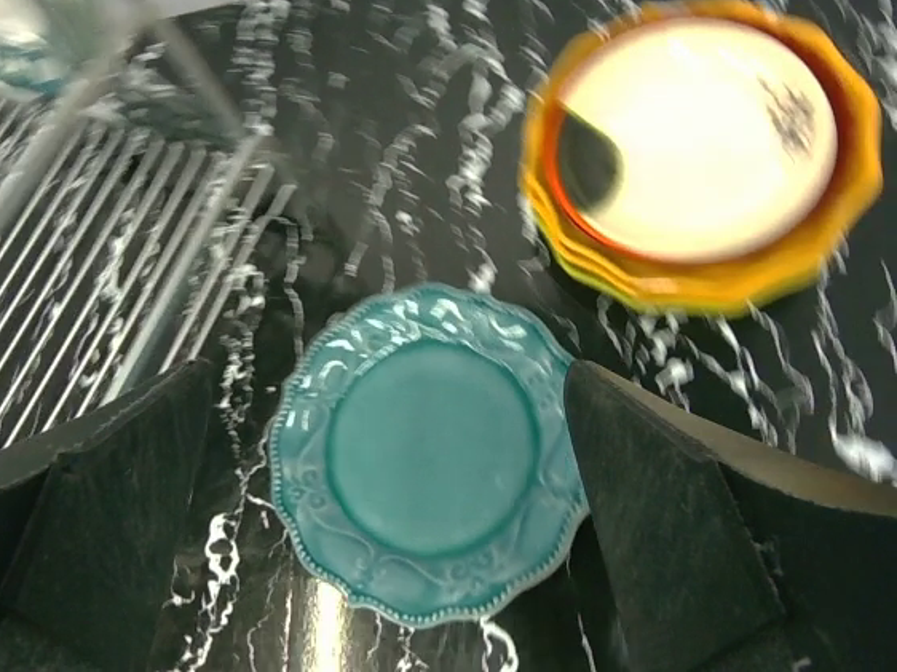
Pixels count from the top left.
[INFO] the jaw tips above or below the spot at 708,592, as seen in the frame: above
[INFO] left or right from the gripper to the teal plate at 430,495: right
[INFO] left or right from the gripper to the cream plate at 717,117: right
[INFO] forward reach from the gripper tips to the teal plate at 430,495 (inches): 2.9
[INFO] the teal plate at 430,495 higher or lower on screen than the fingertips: lower
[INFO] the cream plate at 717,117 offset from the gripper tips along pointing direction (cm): 24.0
